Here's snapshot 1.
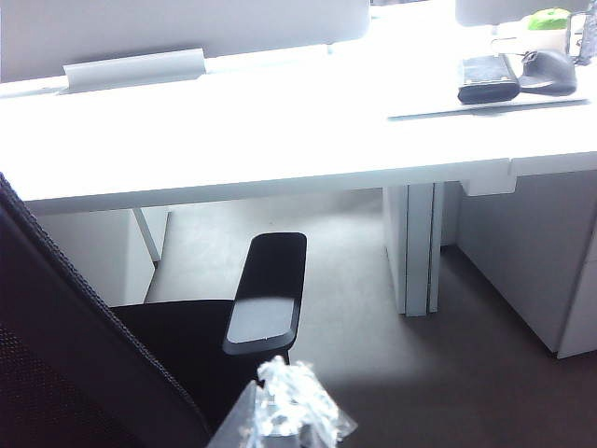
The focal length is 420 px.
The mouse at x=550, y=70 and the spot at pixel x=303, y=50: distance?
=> Approx. 653mm.
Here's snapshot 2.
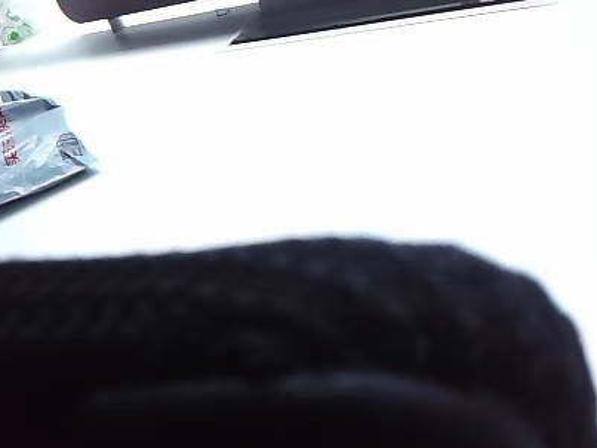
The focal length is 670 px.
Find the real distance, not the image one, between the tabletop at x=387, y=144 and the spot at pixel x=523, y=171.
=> Approx. 118mm.
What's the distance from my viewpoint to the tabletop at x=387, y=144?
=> Approx. 542mm.
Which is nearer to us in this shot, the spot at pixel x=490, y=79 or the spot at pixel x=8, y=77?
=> The spot at pixel x=490, y=79.
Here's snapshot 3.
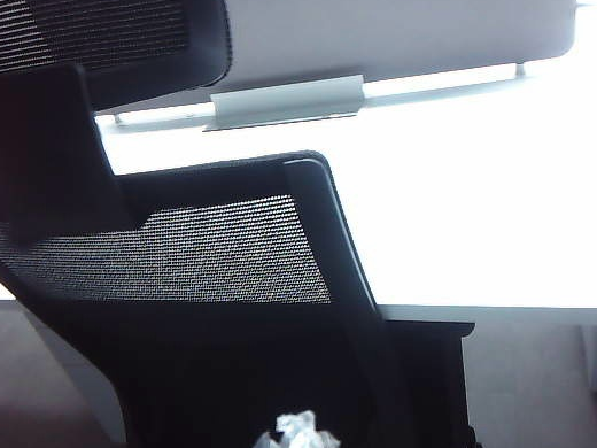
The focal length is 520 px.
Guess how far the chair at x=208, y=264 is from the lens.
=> Approx. 526mm.
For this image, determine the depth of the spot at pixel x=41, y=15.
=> Approx. 457mm.
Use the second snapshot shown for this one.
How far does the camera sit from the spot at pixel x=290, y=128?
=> Approx. 622mm.
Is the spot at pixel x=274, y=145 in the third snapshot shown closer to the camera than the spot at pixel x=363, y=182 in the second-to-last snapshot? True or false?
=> False.
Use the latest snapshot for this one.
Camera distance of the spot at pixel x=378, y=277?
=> Approx. 625mm.
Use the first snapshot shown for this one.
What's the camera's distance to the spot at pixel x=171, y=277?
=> Approx. 1626mm.
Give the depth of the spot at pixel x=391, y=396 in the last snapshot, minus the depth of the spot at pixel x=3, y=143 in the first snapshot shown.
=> -162mm.
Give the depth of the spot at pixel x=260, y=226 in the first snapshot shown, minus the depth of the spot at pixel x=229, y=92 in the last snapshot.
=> 622mm.
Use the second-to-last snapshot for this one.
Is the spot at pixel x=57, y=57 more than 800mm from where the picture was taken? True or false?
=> True.
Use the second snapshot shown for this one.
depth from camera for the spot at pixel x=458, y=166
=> Approx. 486mm.
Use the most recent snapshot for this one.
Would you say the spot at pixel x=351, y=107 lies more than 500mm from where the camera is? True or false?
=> True.
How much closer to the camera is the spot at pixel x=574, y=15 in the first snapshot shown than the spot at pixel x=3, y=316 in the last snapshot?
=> 1389mm.
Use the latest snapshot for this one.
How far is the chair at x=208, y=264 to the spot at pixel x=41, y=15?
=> Approx. 258mm.
